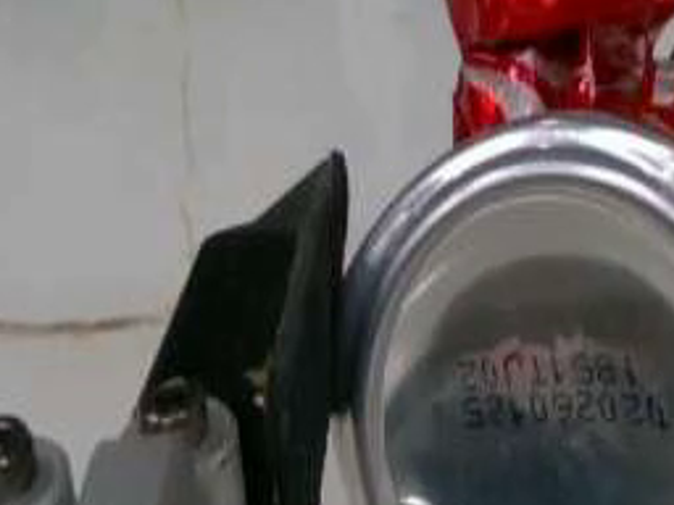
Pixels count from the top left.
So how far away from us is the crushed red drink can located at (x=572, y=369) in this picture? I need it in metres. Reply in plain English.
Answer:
The camera is separated from the crushed red drink can located at (x=572, y=369) by 0.107 metres.
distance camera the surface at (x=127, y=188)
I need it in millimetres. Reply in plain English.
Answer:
Relative to the camera, the surface at (x=127, y=188) sits at a depth of 310 millimetres.
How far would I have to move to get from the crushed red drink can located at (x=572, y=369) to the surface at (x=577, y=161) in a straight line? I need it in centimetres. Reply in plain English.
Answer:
Measured in 3D, the distance from the crushed red drink can located at (x=572, y=369) to the surface at (x=577, y=161) is 2.0 centimetres.
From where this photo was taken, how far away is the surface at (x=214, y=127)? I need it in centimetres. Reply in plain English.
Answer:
Measured from the camera, the surface at (x=214, y=127) is 32.4 centimetres away.
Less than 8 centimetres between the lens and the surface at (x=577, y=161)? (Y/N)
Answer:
N
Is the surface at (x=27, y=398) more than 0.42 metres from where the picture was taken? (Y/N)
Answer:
N
